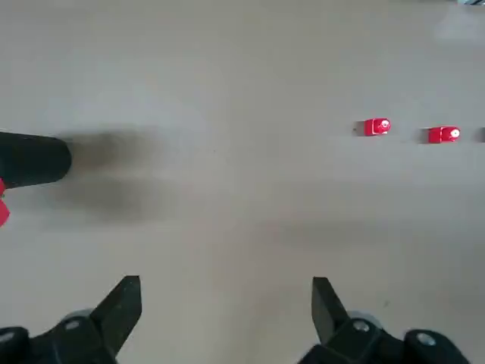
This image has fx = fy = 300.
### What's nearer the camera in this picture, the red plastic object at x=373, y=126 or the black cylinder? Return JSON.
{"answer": "black cylinder"}

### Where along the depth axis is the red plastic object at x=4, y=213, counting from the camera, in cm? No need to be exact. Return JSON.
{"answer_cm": 33}

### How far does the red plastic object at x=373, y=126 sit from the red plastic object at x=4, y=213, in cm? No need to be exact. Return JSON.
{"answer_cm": 61}

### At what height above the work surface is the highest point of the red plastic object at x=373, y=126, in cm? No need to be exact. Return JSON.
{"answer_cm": 5}

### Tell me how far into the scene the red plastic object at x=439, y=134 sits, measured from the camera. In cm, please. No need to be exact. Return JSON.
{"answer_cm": 60}

